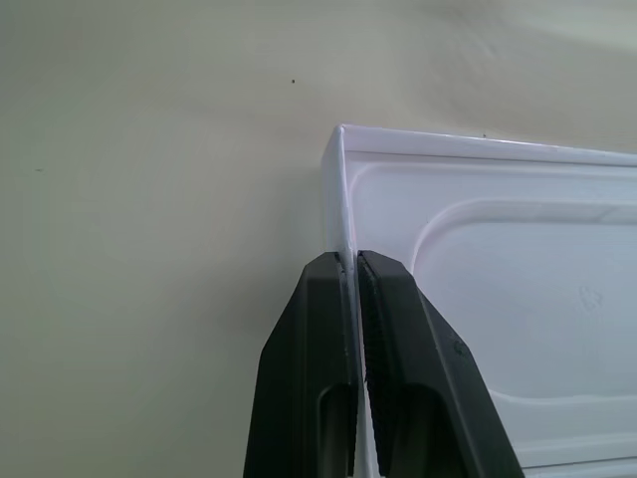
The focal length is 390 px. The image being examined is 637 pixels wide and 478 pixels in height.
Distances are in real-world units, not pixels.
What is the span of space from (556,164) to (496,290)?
57 mm

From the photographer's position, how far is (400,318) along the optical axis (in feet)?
0.219

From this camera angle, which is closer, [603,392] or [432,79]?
[603,392]

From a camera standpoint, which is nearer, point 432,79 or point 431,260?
point 431,260

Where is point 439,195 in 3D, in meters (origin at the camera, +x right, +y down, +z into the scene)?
(0.039, -0.013, 0.122)

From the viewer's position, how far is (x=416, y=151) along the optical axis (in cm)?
12.4

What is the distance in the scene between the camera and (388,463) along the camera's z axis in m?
0.064

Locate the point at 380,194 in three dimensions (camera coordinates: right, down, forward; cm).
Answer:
(2.0, -1.3, 11.7)

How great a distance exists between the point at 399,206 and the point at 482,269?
3.0 cm

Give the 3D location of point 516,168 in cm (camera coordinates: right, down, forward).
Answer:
(6.8, -2.4, 13.1)

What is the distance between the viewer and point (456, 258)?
0.113 metres

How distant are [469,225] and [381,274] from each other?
0.193 ft

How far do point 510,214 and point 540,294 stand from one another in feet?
0.088

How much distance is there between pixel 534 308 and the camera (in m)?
0.111

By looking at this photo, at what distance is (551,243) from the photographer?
124 millimetres

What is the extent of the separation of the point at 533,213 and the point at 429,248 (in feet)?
0.141

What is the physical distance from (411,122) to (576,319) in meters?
0.079

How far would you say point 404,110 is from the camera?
0.456ft

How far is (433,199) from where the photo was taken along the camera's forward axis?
0.121m

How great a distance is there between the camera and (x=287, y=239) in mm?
115
